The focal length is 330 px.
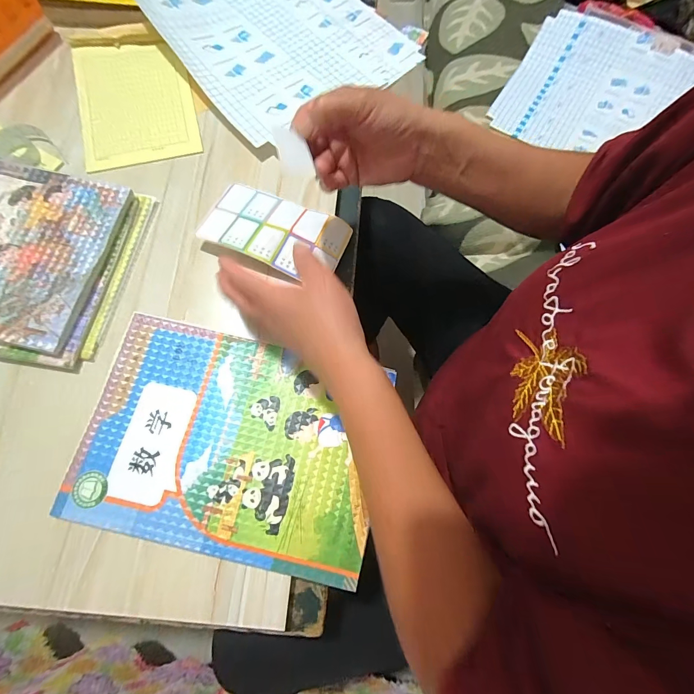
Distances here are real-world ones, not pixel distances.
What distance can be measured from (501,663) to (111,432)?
0.321 meters

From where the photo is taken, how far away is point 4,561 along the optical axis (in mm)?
275

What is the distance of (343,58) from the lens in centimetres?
42.8

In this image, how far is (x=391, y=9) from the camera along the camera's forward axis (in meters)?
1.351

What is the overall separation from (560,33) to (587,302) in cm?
77.1

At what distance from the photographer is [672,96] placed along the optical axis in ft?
2.010

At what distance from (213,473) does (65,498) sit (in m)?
0.120

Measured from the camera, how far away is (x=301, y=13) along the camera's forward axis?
1.484ft

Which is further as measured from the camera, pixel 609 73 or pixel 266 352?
pixel 609 73

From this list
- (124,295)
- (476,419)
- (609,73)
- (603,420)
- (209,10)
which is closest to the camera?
(603,420)

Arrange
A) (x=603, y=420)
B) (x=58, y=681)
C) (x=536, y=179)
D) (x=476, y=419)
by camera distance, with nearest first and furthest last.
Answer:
(x=603, y=420) → (x=476, y=419) → (x=536, y=179) → (x=58, y=681)

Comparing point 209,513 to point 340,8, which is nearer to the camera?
point 209,513

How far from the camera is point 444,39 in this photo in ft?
2.351

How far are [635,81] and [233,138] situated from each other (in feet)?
2.474

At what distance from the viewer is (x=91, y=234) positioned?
0.336 m

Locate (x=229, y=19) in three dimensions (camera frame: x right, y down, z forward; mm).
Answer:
(-154, -431, 441)

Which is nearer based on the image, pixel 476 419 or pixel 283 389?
pixel 476 419

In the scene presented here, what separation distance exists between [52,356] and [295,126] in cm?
29.5

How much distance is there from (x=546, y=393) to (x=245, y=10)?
0.598 meters

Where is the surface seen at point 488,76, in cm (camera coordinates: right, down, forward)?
(28.1, -53.6, 66.3)

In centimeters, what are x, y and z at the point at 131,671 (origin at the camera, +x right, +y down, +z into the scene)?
(-36.1, 54.3, 56.0)

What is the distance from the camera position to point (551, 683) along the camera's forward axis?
145mm

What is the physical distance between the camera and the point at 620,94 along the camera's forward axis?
2.072ft
